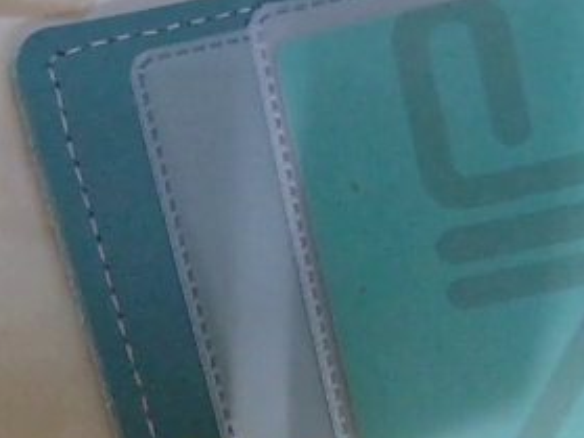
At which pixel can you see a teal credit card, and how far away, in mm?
[538,321], 98 mm

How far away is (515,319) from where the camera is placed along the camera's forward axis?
98mm

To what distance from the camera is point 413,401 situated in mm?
98

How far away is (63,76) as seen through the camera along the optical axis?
0.301ft

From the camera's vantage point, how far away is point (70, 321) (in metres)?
0.093

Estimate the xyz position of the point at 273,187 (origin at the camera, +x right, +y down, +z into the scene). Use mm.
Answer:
(-2, -4, 96)

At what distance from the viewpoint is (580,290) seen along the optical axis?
0.098 meters

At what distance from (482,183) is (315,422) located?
0.034 m

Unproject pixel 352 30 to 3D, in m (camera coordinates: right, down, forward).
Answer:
(0.007, -0.022, 0.097)

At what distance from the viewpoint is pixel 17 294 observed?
0.296ft

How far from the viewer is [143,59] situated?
0.094 m

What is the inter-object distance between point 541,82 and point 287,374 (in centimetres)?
4.5

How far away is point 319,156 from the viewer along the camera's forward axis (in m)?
0.096

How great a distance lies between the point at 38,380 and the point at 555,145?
0.065 m
